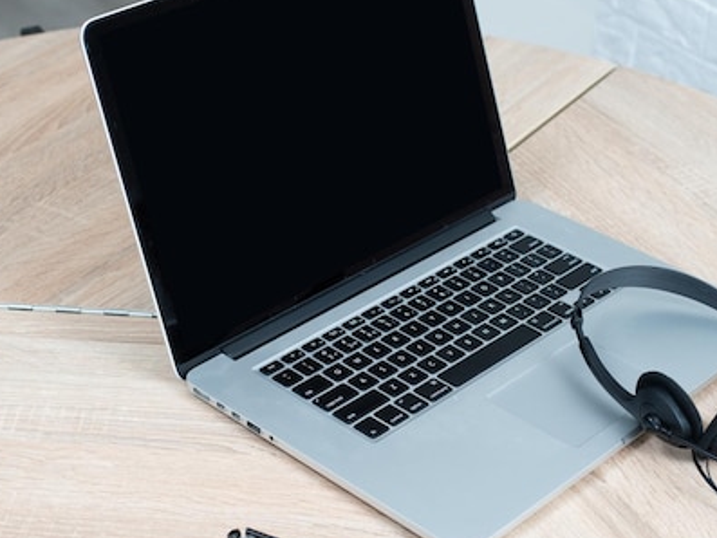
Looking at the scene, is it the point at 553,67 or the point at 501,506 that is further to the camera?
the point at 553,67

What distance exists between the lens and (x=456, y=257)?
1.11 meters

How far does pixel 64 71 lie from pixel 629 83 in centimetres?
61

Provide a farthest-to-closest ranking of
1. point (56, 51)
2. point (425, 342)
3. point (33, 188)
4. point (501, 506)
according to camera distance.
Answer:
point (56, 51) → point (33, 188) → point (425, 342) → point (501, 506)

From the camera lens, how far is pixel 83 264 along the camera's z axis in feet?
3.70

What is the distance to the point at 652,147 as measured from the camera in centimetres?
130

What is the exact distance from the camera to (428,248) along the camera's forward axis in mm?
1120

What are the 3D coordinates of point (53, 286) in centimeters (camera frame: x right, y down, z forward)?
(-25, 1, 110)

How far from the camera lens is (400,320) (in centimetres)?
103

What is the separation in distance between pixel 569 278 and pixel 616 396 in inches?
7.3

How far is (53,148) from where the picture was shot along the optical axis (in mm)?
1288

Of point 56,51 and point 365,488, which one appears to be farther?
point 56,51

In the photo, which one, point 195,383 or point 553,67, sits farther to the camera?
point 553,67

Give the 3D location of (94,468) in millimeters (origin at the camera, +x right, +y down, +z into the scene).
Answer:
(-180, 136, 899)

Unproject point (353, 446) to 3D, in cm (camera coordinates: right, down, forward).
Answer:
(0, 12, 90)

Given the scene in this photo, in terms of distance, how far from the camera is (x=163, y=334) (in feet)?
3.14

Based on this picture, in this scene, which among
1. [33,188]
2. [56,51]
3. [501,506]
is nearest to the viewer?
[501,506]

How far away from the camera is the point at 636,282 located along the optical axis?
3.33 ft

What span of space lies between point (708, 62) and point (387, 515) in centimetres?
149

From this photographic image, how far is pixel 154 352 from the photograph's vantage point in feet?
3.34

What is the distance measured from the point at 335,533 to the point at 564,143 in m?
0.59

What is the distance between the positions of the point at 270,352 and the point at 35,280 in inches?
9.3

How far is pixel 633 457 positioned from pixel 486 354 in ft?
0.47
